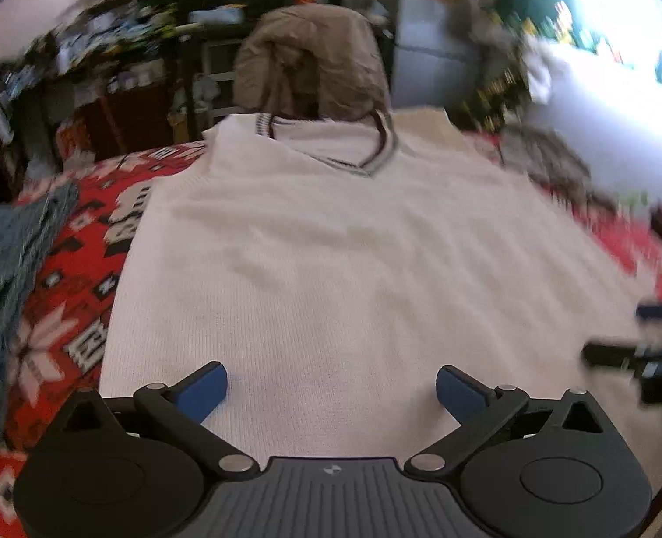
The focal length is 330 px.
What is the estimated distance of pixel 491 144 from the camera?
494 millimetres

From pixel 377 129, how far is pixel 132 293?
396mm

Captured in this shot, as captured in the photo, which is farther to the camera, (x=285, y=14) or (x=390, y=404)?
(x=285, y=14)

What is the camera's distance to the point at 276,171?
322 mm

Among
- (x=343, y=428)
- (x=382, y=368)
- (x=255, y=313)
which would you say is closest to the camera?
(x=343, y=428)

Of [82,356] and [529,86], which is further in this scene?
[529,86]

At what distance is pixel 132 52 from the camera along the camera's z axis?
1.120 meters

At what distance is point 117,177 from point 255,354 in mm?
340

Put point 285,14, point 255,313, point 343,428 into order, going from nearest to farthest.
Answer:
1. point 343,428
2. point 255,313
3. point 285,14

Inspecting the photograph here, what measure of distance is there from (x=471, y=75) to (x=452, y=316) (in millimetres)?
1779

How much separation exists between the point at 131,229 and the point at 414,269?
24.0cm

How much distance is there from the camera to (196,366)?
14.5 cm

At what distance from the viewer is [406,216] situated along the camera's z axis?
26.5 centimetres

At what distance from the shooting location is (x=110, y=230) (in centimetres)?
24.9

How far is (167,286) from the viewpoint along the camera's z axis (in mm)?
182

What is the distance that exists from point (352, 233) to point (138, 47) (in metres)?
1.674

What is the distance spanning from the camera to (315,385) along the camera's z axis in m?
0.146

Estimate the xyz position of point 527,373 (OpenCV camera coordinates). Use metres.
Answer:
(0.111, 0.057, 0.153)

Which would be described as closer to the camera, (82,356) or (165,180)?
(82,356)

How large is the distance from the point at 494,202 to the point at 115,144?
176.8cm

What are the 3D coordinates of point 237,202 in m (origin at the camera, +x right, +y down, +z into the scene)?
(-0.081, -0.058, 0.269)

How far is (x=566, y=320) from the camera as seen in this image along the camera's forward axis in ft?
0.600

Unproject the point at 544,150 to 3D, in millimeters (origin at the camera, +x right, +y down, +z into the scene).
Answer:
(339, -196, 413)
